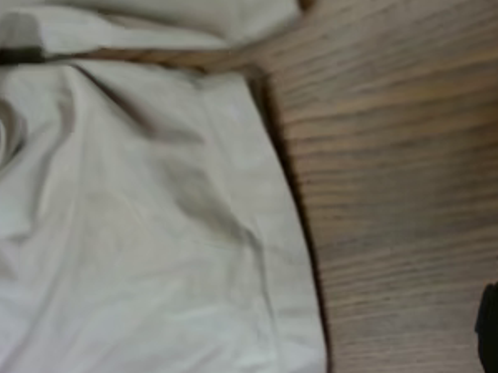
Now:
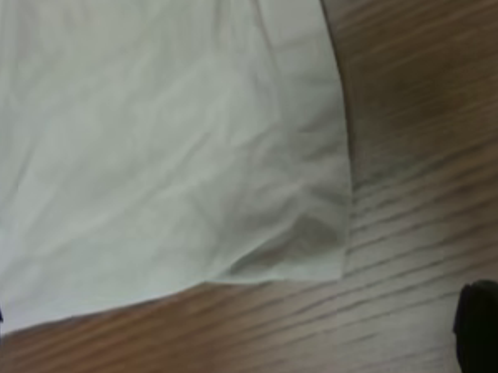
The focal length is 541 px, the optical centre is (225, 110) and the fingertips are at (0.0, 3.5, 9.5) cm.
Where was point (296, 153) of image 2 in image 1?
out of view
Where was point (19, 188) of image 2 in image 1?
[68, 352]
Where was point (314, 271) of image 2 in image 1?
out of view
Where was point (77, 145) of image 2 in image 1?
[116, 333]
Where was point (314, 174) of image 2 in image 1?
out of view
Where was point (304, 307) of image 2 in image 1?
out of view
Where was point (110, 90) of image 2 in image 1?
[146, 298]
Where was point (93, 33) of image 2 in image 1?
[137, 259]
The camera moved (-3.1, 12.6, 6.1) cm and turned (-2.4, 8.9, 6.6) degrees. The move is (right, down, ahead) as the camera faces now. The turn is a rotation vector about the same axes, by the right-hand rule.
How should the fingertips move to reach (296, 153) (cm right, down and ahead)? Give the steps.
Same point in image 1: out of view, so can't triangulate
Depth: about 25.8 cm
Right of the camera = (x - centre x) * depth / focal length = (296 - 225) * 25.8 / 541 = 3.4 cm
Down from the camera = (y - centre y) * depth / focal length = (153 - 110) * 25.8 / 541 = 2.1 cm
From the fingertips = (right, down, depth) - fingertips = (3.4, 2.1, 25.8) - (0.0, 3.5, 9.5) = (3.4, -1.4, 16.3) cm
Between the fingers? no
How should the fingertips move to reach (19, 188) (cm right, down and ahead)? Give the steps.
Same point in image 1: (68, 352)
Lens distortion: small
Corrected for the turn = (68, 352) rotated by (2.4, -8.9, -6.6) degrees = (5, 360)
Disparity in y = 360 - 188 = 172 px
Pixels from centre = 360 - 110 = 250 px
Depth = (focal length * move down - pixels from centre * move ahead) / disparity = (541 * 12.6 - 250 * 6.1) / 172 = (6816.6 - 1525) / 172 = 5291.6 / 172 = 30.8 cm
Right of the camera = (x - centre x) * depth / focal length = (19 - 225) * 30.8 / 541 = -11.7 cm
Down from the camera = (y - centre y) * depth / focal length = (188 - 110) * 30.8 / 541 = 4.4 cm
From the fingertips = (right, down, depth) - fingertips = (-11.7, 4.4, 30.8) - (0.0, 3.5, 9.5) = (-11.7, 0.9, 21.3) cm
Between the fingers? no
